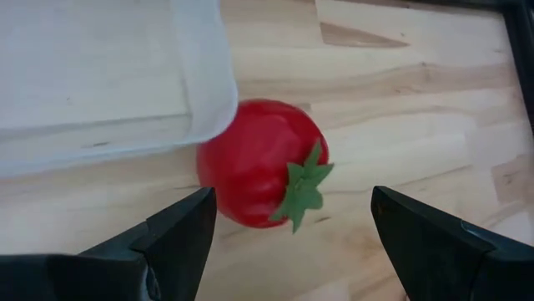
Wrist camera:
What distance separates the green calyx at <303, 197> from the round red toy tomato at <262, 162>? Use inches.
1.0 inches.

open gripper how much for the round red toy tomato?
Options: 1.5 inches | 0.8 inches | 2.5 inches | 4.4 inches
2.5 inches

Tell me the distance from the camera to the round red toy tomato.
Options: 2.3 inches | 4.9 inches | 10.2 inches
4.9 inches

